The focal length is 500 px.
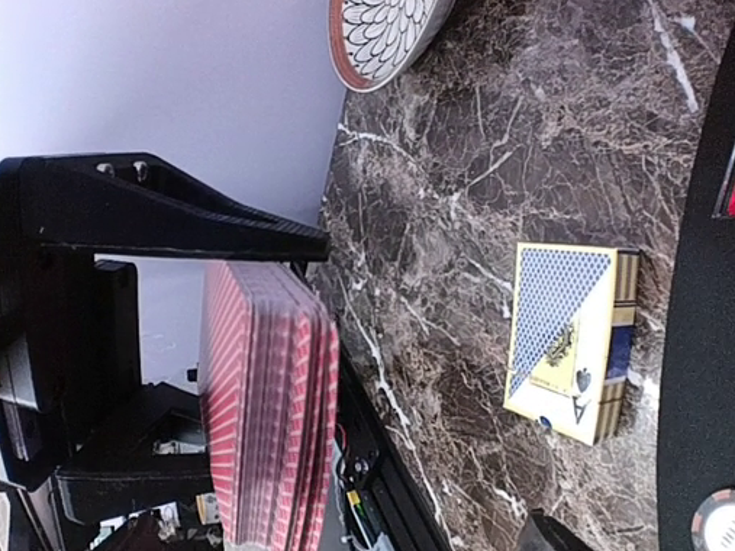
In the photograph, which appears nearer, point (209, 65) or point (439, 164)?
point (439, 164)

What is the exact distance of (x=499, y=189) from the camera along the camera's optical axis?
29.5cm

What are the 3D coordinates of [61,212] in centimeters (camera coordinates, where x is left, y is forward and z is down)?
(7.2, 10.1, -1.6)

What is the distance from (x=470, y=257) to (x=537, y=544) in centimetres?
24.7

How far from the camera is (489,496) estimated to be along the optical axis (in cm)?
29.4

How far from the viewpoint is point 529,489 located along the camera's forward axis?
26.2cm

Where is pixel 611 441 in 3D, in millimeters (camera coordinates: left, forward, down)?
(-120, 214, 79)

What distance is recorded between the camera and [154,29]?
43.0cm

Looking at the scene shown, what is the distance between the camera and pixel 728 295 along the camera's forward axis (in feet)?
0.53

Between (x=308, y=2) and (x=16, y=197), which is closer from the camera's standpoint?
(x=16, y=197)

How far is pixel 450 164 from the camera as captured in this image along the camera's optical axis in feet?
1.11

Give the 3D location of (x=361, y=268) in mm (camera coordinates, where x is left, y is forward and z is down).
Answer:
(5, 466, -6)

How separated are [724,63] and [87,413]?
0.907 ft

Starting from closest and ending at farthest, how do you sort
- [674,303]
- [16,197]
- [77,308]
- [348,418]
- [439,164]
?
1. [16,197]
2. [77,308]
3. [674,303]
4. [439,164]
5. [348,418]

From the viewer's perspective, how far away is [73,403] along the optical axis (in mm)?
135

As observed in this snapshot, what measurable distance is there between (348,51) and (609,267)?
323mm

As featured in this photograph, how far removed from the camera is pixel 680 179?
0.18m

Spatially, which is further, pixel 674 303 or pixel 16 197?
pixel 674 303

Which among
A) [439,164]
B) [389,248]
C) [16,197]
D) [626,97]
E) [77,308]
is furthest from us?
[389,248]

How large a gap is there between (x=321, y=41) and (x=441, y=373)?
373mm

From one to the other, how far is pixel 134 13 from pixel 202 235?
1.428ft

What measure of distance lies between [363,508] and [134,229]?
0.42m

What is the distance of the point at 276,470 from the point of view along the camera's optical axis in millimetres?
95
